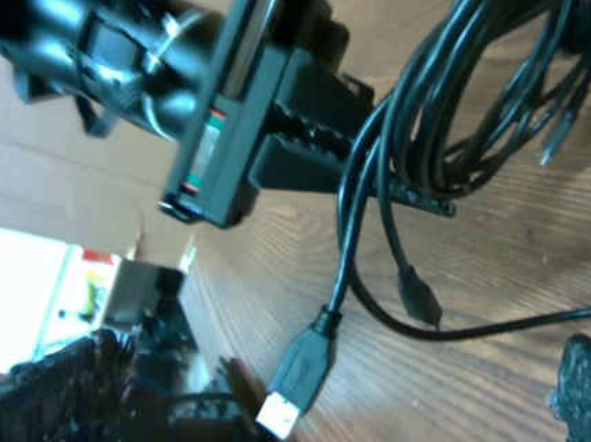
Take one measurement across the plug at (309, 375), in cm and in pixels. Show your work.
Real size: about 1.7 cm
Endpoints: (282, 362), (324, 383)
Size in the image = sqrt((324 - 282)^2 + (383 - 362)^2) = 47 px
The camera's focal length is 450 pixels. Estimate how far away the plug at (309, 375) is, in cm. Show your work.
Distance = focal length * real size / size in the image = 450 * 1.7 / 47 = 16.3 cm
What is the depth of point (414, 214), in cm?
34.5
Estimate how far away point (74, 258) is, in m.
3.156
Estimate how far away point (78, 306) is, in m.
3.215
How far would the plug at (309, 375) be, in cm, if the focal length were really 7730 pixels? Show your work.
Distance = focal length * real size / size in the image = 7730 * 1.7 / 47 = 279.6 cm
